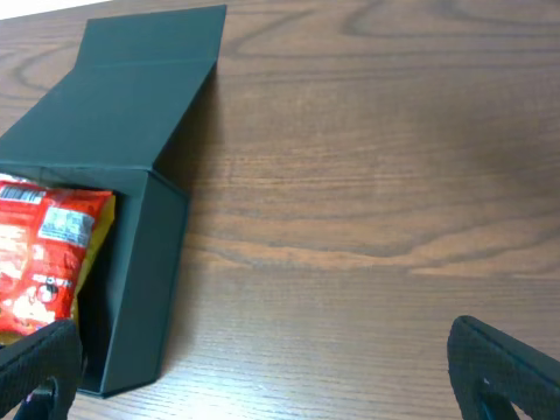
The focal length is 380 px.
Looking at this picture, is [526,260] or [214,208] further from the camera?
[214,208]

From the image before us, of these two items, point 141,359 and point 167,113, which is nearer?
point 141,359

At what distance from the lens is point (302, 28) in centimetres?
41.8

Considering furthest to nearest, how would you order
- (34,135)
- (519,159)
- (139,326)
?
(34,135) > (519,159) > (139,326)

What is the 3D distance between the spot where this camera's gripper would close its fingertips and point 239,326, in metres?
0.259

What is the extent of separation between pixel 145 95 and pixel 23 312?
0.788 feet

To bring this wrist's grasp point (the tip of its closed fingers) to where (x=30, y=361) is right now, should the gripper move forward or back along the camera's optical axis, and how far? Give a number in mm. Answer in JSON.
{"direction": "back", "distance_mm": 22}

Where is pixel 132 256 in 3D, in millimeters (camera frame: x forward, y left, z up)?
(298, 119, -37)

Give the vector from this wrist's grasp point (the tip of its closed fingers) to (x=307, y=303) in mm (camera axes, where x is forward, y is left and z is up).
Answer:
(241, -29, -48)

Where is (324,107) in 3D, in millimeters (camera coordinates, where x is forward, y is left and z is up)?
(385, -45, 103)

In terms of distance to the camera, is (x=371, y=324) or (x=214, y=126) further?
(x=214, y=126)

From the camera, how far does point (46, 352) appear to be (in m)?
0.078

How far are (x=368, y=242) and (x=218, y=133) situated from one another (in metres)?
0.191

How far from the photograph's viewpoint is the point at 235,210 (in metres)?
0.374

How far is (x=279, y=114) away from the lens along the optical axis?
1.291ft

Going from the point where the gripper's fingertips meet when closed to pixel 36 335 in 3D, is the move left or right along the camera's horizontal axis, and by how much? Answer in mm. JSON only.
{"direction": "left", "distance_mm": 47}

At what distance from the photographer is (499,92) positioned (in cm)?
35.3

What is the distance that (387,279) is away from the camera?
0.328 metres

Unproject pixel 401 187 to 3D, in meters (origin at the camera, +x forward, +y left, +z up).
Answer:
(0.347, -0.109, 0.021)

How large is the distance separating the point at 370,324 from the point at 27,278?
0.304 meters

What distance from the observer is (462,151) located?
345 mm

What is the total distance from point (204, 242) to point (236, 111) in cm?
14.5

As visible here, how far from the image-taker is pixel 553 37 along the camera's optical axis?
14.07 inches

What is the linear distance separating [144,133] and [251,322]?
20.0cm

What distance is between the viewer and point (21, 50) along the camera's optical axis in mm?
508

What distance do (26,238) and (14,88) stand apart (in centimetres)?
27.7

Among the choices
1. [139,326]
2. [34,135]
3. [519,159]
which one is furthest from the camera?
[34,135]
